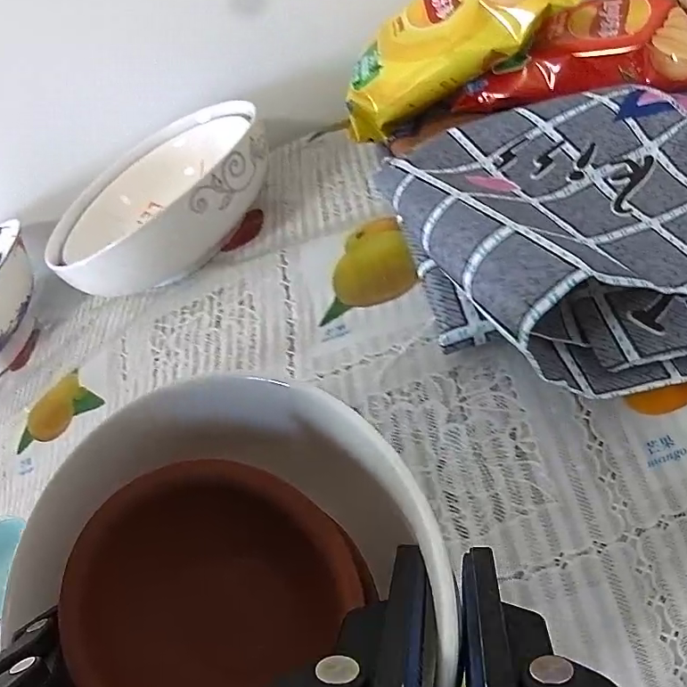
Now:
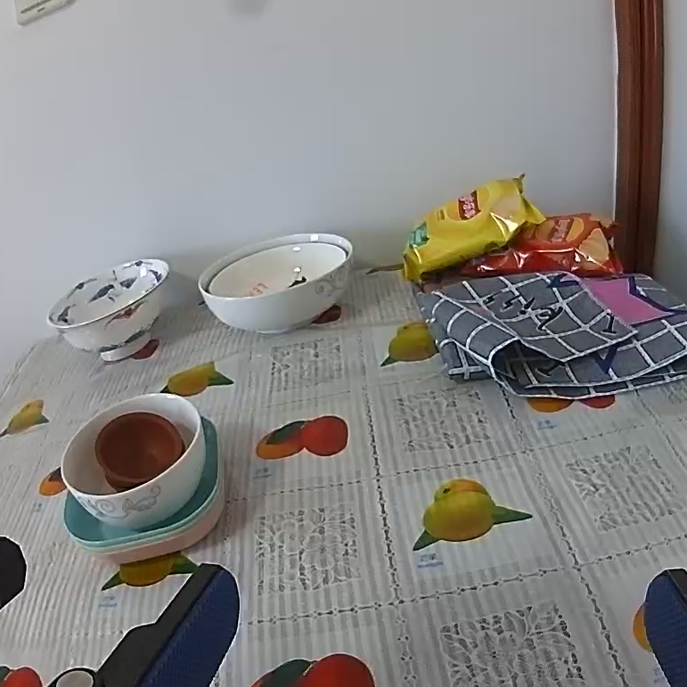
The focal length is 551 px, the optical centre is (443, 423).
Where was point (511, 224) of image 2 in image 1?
[522, 14]
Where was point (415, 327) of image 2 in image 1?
[378, 230]
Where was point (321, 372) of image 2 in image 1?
[224, 359]
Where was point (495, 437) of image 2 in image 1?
[558, 498]
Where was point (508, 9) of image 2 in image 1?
out of view
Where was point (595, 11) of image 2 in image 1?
out of view
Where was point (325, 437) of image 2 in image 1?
hidden
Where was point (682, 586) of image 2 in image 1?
on the gripper
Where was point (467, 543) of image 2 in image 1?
out of view
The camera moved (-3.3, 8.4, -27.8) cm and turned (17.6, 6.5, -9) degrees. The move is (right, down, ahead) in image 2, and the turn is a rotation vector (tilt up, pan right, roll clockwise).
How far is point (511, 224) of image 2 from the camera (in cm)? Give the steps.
Same point in image 1: (522, 14)
Lens distortion: too large to triangulate
Estimated depth ≈ 61.6 cm
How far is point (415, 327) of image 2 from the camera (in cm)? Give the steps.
Same point in image 1: (378, 230)
Lens distortion: too large to triangulate
Estimated depth ≈ 60.2 cm
